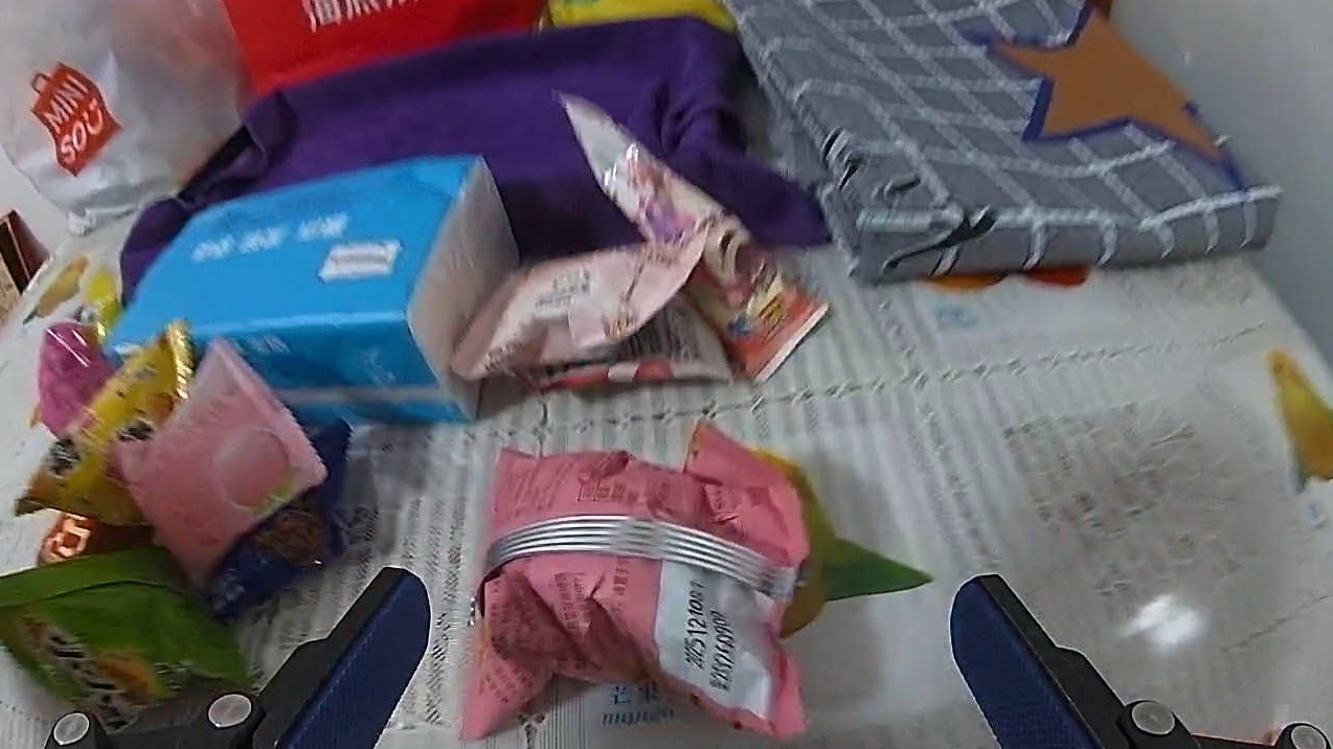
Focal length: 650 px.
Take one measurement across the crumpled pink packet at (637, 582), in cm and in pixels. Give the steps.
Real size ≈ 7.0 cm
Edges: (479, 583), (804, 581)
Size in the image = √((804 - 479)² + (583 - 581)²) = 325 px
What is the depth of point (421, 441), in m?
0.20
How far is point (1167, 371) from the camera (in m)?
0.20
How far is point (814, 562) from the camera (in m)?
0.17
